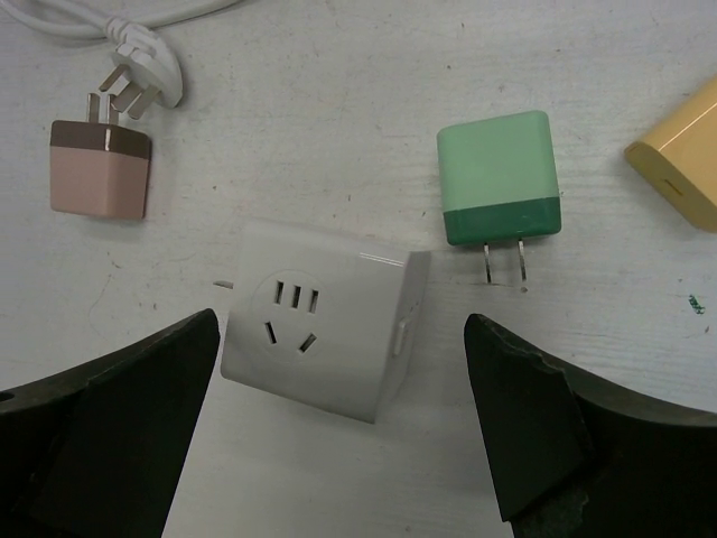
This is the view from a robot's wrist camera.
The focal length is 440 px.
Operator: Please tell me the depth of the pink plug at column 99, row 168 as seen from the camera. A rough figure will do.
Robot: 21 cm.
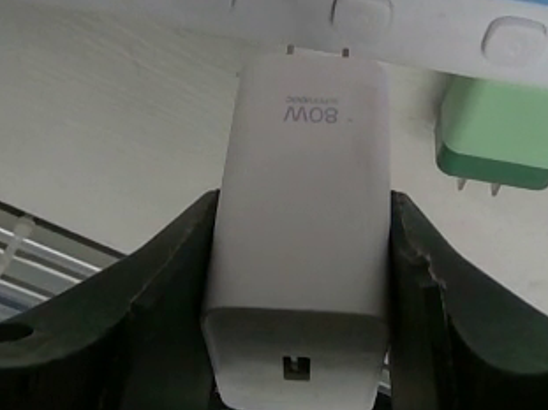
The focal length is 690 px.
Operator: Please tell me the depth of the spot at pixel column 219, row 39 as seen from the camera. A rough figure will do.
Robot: 23 cm.
